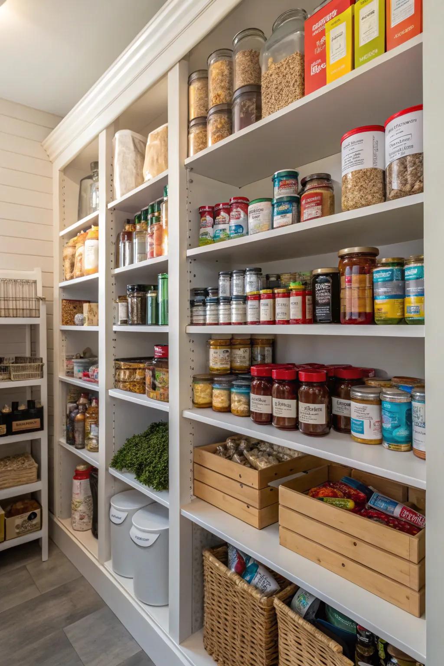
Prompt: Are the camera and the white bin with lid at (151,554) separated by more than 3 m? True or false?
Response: False.

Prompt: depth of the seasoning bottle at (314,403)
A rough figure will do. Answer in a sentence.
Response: The seasoning bottle at (314,403) is at a depth of 1.19 m.

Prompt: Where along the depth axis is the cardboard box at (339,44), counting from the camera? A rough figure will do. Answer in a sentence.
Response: Measured from the camera, the cardboard box at (339,44) is 1.07 m away.

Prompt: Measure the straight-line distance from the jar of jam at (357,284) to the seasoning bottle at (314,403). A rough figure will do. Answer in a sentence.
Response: Going straight from the jar of jam at (357,284) to the seasoning bottle at (314,403) covers 0.33 m.

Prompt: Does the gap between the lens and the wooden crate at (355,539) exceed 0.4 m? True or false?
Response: True.

